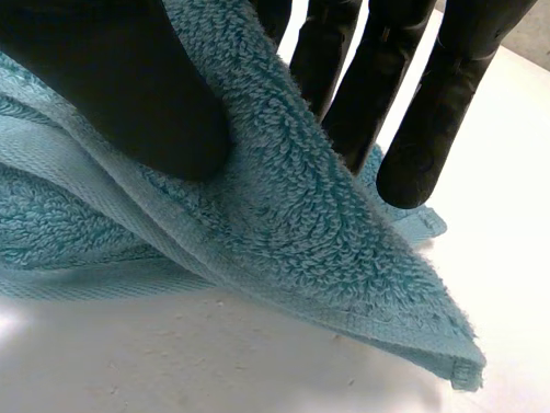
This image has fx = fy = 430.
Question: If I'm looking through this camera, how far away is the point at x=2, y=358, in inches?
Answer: It's about 4.4 inches away.

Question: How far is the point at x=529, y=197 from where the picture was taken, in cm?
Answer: Approximately 27.4 centimetres.

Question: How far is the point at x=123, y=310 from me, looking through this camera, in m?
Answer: 0.128 metres.

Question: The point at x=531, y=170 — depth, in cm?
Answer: Around 30.6 centimetres.

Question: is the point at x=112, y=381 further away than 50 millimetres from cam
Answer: yes

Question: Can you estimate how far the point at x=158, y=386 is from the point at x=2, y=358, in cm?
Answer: Around 4.0 centimetres, point to point.

